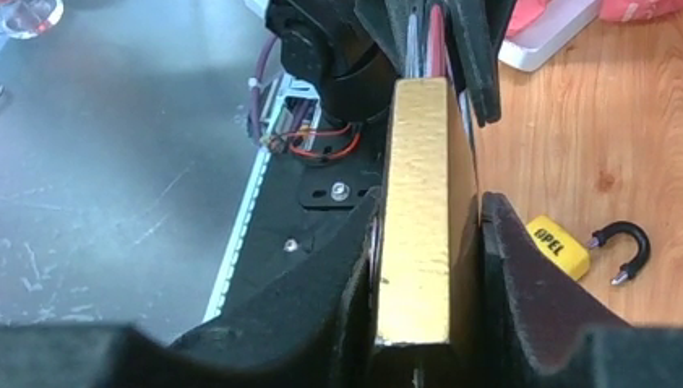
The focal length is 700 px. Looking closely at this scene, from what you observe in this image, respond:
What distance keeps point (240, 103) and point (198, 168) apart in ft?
0.223

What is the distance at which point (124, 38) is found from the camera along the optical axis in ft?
2.354

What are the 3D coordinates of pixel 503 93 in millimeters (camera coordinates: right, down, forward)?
(126, -78, 528)

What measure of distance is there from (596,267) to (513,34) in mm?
193

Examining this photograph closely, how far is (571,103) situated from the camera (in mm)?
502

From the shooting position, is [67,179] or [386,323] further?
[67,179]

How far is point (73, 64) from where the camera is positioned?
71.8cm

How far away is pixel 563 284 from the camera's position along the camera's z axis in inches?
3.56

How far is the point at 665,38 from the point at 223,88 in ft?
1.235

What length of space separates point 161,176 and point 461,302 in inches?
20.92

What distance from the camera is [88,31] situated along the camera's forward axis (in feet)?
2.431

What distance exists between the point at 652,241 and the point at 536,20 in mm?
203

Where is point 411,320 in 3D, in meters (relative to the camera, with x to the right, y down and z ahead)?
(0.008, 0.015, 0.084)

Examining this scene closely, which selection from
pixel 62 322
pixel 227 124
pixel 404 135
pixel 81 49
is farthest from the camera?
pixel 81 49

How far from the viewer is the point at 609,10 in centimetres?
50.9

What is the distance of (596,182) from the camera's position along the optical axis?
46.0 cm

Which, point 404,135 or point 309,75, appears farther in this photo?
point 309,75

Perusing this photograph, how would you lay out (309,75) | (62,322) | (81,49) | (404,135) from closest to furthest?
1. (404,135)
2. (309,75)
3. (62,322)
4. (81,49)

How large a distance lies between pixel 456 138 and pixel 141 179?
519 millimetres

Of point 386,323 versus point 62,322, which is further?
point 62,322

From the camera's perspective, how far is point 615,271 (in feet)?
1.382

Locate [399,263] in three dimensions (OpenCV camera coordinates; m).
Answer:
(0.008, 0.009, 0.091)

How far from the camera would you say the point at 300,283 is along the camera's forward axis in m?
0.092
